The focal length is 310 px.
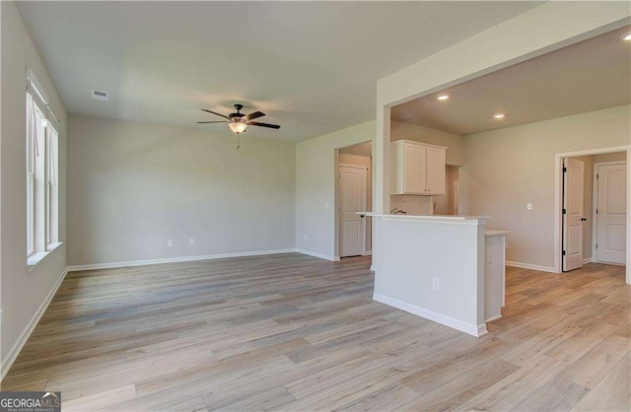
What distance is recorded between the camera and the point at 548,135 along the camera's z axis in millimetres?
5527

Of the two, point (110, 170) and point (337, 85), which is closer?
point (337, 85)

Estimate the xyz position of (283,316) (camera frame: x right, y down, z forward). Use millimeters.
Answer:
(-334, 1155, 3207)

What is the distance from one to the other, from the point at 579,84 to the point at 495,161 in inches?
99.5

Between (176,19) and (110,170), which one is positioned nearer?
(176,19)

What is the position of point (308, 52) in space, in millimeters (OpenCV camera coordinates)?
(-75, -1546, 3107)

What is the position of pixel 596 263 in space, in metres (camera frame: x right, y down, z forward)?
(5.67, 1.16, 6.20)

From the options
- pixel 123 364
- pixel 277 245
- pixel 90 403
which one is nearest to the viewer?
pixel 90 403

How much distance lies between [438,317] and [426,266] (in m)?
0.51

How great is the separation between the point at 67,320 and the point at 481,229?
4.11 meters

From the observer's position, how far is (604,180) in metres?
6.26

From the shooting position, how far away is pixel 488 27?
2656mm

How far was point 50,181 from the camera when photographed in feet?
13.3

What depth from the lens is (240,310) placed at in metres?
3.38

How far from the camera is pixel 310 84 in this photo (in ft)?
12.9

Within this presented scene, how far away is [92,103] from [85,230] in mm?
2198

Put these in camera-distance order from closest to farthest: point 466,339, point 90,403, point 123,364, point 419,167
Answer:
point 90,403 → point 123,364 → point 466,339 → point 419,167

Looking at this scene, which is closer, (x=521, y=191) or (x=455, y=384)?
(x=455, y=384)

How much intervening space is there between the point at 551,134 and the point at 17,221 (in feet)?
24.2

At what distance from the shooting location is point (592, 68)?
3391mm

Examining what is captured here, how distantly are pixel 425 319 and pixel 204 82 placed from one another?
12.3 ft

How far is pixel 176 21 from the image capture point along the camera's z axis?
2.57 m

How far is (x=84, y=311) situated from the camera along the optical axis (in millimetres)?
3312
